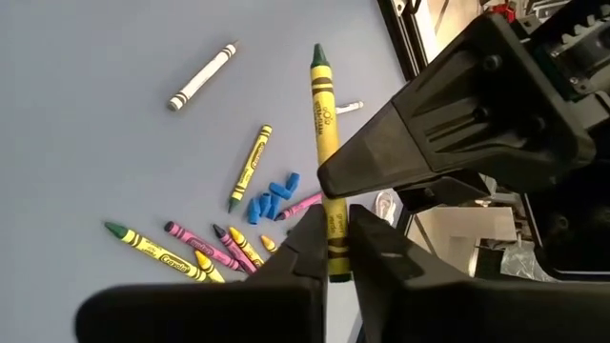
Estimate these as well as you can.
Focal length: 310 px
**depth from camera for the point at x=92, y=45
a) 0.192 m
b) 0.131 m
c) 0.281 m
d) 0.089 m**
a

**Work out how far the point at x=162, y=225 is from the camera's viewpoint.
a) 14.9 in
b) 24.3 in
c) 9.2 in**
c

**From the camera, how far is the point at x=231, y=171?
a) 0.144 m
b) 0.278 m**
b

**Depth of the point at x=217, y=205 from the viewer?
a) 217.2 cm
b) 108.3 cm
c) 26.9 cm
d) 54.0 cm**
c

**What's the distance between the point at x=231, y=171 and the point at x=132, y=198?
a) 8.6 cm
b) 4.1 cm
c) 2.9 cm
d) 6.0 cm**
a

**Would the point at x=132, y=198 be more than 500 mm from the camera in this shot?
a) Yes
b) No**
b

